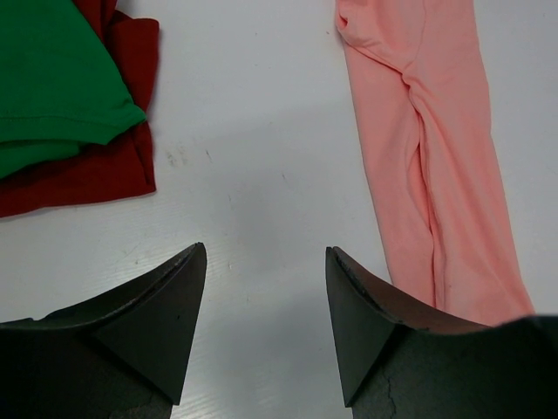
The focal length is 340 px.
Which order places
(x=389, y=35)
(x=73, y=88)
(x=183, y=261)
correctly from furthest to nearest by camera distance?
(x=389, y=35), (x=73, y=88), (x=183, y=261)

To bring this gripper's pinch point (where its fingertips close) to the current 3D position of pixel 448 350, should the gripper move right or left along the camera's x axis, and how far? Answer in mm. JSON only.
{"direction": "right", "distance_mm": 29}

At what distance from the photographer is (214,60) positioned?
398 mm

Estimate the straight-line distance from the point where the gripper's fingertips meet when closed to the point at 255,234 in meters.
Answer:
0.209

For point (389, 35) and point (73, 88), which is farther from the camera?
point (389, 35)

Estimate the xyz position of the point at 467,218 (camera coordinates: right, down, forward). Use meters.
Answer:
(0.216, 0.008, 0.385)

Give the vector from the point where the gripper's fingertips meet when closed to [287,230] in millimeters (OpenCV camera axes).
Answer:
(16, 3, 214)

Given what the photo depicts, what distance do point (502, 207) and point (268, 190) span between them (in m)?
0.275

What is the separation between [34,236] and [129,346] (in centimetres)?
32.0

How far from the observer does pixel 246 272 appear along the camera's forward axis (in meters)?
0.347

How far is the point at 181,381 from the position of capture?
0.369ft

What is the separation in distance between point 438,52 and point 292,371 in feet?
1.399

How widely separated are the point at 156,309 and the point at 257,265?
26.2 cm

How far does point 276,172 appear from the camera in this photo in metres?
0.377

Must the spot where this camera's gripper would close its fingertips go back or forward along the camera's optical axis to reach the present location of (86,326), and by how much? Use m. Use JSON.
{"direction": "back", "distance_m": 0.087}

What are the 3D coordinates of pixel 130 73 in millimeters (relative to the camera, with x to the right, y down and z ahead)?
(-155, -145, 356)

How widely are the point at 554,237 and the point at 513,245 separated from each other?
0.069 m

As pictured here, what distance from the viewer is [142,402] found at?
82 millimetres

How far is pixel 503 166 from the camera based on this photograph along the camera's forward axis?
1.390 feet

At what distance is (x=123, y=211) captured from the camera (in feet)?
1.123

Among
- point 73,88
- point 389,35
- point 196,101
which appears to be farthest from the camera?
point 389,35

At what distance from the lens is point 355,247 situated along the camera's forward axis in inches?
14.55

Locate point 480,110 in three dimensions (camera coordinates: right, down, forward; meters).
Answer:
(0.258, -0.129, 0.429)

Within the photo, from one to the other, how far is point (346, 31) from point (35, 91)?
34.8cm

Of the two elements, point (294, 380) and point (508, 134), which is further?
point (508, 134)

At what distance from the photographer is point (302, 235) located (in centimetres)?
36.4

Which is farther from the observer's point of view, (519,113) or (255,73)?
(519,113)
